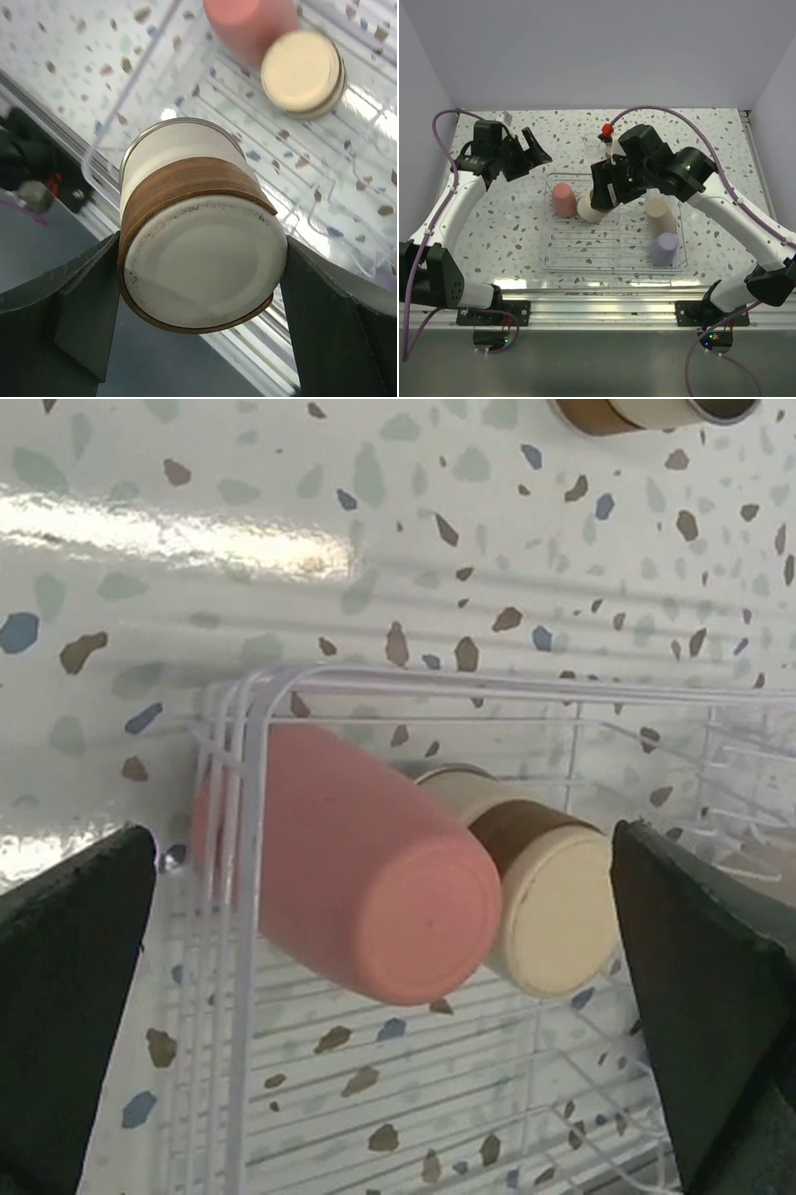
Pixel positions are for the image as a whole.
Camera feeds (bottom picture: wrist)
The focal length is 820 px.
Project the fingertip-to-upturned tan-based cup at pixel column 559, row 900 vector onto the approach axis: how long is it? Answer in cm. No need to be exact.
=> 6 centimetres
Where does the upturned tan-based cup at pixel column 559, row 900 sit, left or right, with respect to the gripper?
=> right
